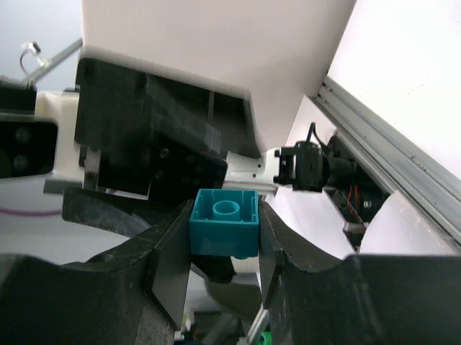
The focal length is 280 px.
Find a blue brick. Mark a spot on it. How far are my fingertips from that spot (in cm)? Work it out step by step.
Where the fingertips would meet: at (225, 206), depth ~ 14.9 cm
Blue brick: at (225, 217), depth ~ 12.5 cm
Forward = object depth - fingertip depth = 12.5 - 14.9 = -2.4 cm
Right of the fingertips ~ 0.1 cm
Down from the fingertips ~ 0.2 cm
Straight-line distance = sqrt(forward**2 + right**2 + down**2) = sqrt((-2.4)**2 + 0.1**2 + 0.2**2) = 2.4 cm
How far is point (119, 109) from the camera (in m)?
0.170
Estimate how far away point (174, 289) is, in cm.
9.6
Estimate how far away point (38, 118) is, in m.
0.177
